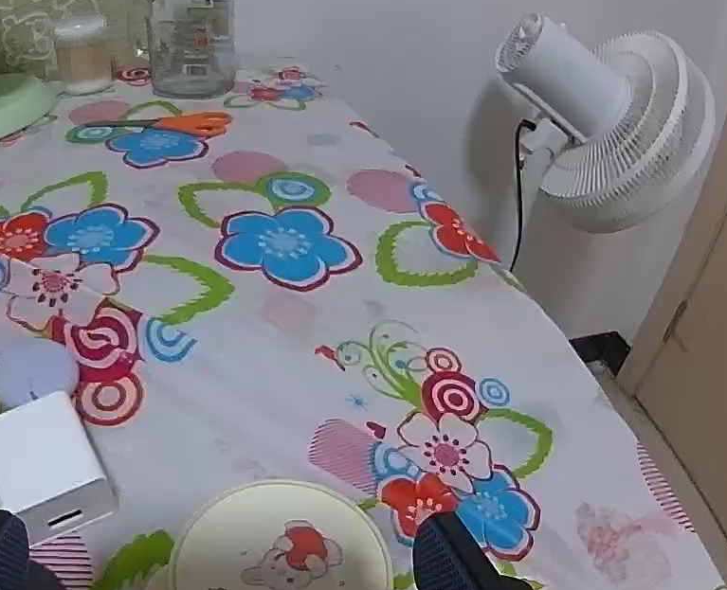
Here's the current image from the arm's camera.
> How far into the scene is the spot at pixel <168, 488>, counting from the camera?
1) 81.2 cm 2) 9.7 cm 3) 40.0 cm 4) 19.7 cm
4
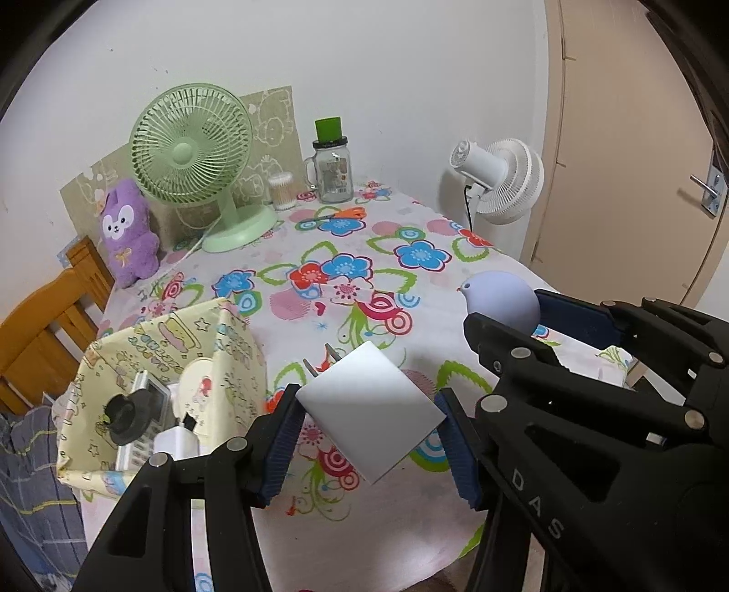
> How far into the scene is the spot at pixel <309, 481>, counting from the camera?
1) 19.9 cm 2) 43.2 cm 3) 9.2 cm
1
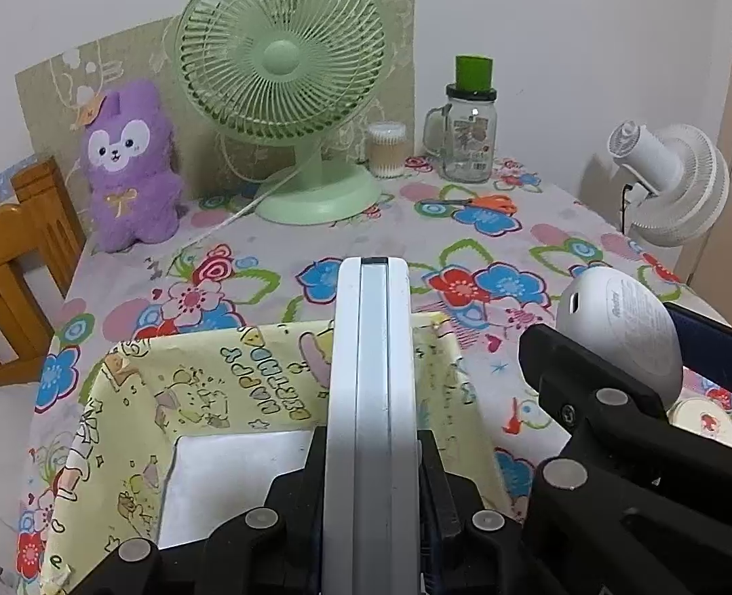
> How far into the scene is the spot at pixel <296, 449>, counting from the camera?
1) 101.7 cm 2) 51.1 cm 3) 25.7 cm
3
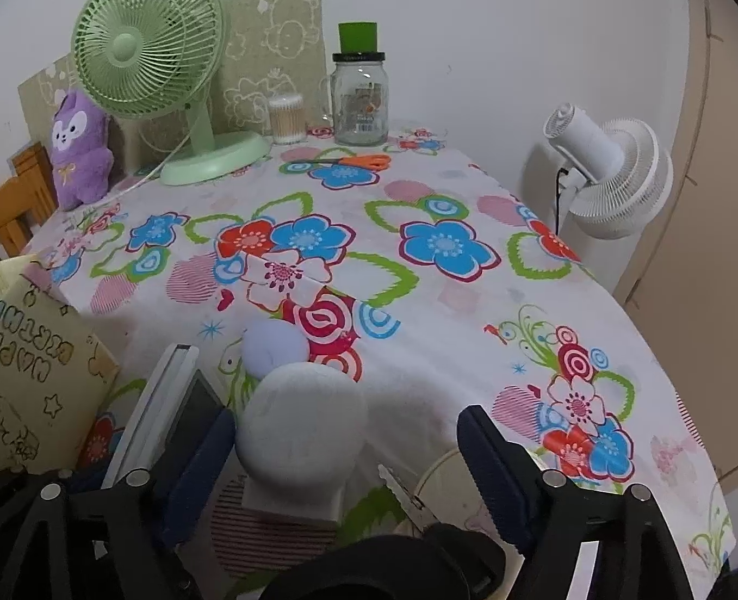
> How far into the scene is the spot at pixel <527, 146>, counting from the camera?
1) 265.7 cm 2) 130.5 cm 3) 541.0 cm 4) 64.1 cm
4
